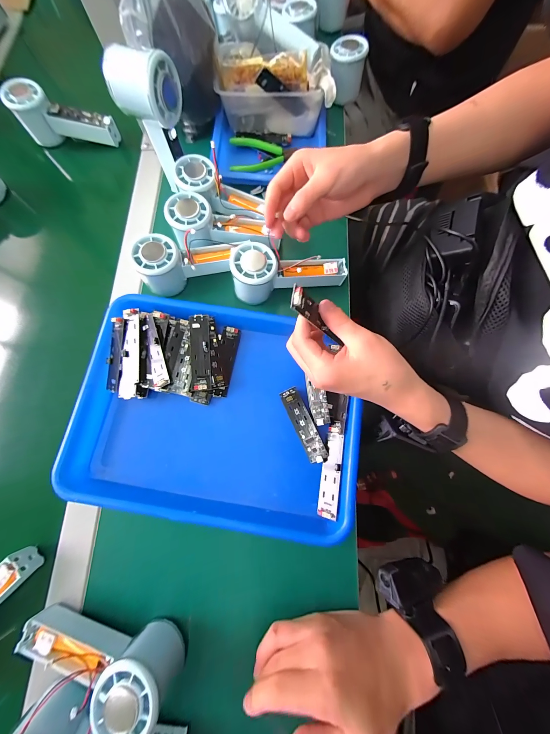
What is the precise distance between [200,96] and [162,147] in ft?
0.296

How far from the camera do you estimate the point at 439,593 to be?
0.266 meters

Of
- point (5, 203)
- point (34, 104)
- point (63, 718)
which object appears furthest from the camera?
point (5, 203)

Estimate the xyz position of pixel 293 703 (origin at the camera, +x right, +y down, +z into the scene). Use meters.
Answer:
(0.014, 0.262, 0.195)

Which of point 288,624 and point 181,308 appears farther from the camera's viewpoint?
point 181,308

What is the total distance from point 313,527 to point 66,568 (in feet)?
0.950

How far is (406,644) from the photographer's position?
238 millimetres

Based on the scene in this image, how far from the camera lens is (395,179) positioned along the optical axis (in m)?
0.284

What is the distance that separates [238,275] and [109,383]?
0.209m

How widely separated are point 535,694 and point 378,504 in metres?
0.626

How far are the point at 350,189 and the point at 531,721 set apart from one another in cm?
52.2

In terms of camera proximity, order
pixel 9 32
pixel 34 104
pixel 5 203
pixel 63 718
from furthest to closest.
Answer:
pixel 9 32 → pixel 5 203 → pixel 34 104 → pixel 63 718

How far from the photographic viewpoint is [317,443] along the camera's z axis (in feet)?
0.985

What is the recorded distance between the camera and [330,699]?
194 millimetres

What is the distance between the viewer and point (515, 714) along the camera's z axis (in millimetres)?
228

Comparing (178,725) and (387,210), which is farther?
(387,210)

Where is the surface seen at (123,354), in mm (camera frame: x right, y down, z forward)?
(-184, -16, 304)

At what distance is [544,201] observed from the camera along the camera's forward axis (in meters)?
0.218

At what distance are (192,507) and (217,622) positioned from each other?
124 millimetres

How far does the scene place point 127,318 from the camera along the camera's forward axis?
310mm

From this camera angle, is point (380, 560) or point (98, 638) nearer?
point (98, 638)

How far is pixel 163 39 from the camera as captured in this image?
0.957 ft

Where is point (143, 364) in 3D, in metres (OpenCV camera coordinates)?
(-0.161, -0.003, 0.306)
